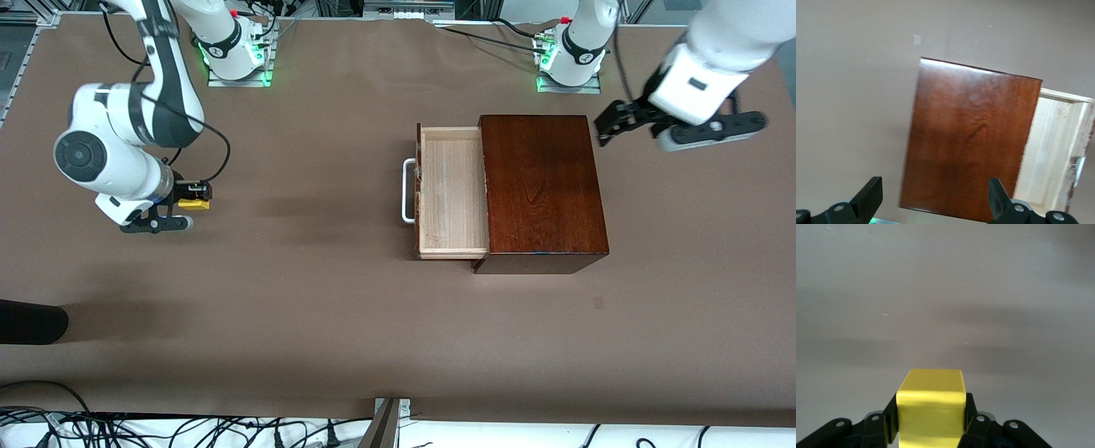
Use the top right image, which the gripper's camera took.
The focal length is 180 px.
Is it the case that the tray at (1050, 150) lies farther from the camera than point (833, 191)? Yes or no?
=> No.
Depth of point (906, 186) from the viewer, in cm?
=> 40.8 cm.
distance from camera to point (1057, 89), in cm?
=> 57.9 cm.
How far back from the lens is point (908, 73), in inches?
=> 22.9 in.
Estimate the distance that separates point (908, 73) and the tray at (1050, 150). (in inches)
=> 18.6 in.
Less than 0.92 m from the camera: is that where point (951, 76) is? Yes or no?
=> Yes.
